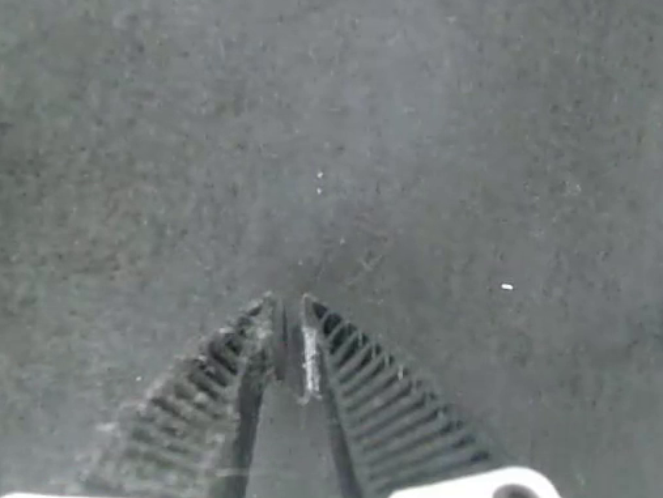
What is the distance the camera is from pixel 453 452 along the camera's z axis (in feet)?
0.28

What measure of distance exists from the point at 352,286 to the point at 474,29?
0.07 meters

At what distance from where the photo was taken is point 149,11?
0.404 feet

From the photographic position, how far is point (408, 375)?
10.1cm

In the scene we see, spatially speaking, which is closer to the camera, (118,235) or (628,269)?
(118,235)

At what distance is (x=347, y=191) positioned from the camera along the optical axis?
0.14m

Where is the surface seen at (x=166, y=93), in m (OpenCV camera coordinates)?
(-0.035, -0.033, 0.125)

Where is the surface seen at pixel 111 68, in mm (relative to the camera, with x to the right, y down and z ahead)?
(-45, -37, 123)

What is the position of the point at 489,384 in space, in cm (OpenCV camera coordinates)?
(3.9, 3.3, 14.6)

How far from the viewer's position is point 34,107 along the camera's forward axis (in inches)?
4.75

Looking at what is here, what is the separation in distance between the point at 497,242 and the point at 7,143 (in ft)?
0.36

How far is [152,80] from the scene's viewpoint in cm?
12.4

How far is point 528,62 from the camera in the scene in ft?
0.46

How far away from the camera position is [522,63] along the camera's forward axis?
140mm

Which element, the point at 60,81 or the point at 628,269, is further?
the point at 628,269

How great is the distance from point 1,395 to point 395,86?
10.7 cm

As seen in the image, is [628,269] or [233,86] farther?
[628,269]

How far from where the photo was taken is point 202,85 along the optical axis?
0.13 meters

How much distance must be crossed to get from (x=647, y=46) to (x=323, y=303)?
103 millimetres

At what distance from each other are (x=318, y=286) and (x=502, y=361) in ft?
0.16
